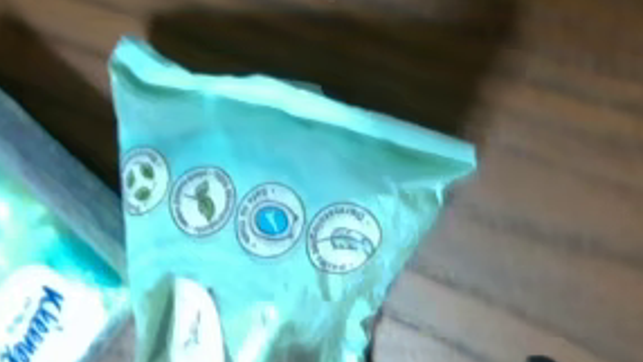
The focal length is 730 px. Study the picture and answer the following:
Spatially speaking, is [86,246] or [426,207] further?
[86,246]

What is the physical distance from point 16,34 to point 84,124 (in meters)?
0.03

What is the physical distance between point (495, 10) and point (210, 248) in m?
0.08

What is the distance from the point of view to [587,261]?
0.16m

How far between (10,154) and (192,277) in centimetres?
5.7

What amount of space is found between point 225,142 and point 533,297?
3.07 inches

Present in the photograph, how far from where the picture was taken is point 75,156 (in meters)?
0.19

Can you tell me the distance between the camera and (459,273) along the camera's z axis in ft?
0.56

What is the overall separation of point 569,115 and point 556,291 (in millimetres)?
40

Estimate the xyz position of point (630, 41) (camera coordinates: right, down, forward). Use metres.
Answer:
(0.062, -0.028, 0.147)

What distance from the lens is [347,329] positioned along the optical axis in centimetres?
16.0

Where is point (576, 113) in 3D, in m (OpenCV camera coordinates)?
(0.053, -0.014, 0.153)

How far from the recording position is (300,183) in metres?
0.14

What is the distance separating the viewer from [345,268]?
139 millimetres

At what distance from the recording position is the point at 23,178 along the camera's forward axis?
6.45 inches

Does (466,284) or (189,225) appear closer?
(189,225)

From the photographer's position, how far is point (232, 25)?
16.8cm

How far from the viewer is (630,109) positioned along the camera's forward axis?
0.494 ft

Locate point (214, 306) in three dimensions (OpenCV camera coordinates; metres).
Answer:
(-0.021, 0.025, 0.144)

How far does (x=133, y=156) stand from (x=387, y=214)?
0.06 m

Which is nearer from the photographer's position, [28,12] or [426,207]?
[426,207]
